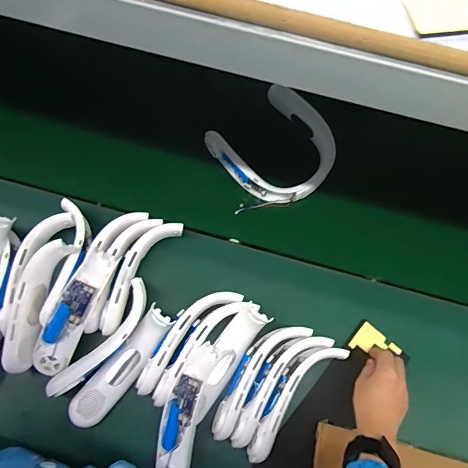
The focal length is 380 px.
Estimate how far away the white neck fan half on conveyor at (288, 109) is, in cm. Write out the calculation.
Opposite edges: (234, 180), (322, 117)
True size ~ 19.3 cm
Size in the image = sqrt((322 - 234)**2 + (180 - 117)**2) = 108 px
Depth = focal length * true size / size in the image = 380 * 19.3 / 108 = 67.9 cm
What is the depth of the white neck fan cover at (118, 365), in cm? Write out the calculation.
Opposite edges: (167, 316), (74, 425)
True size ~ 20.7 cm
Size in the image = sqrt((167 - 74)**2 + (425 - 316)**2) = 143 px
Depth = focal length * true size / size in the image = 380 * 20.7 / 143 = 55.0 cm
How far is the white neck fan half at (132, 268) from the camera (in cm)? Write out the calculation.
Opposite edges: (179, 223), (102, 334)
True size ~ 20.6 cm
Size in the image = sqrt((179 - 102)**2 + (334 - 223)**2) = 135 px
Depth = focal length * true size / size in the image = 380 * 20.6 / 135 = 58.0 cm
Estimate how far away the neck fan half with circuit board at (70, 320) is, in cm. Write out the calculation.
Opposite edges: (104, 251), (42, 374)
True size ~ 19.6 cm
Size in the image = sqrt((104 - 42)**2 + (374 - 251)**2) = 138 px
Depth = focal length * true size / size in the image = 380 * 19.6 / 138 = 54.0 cm
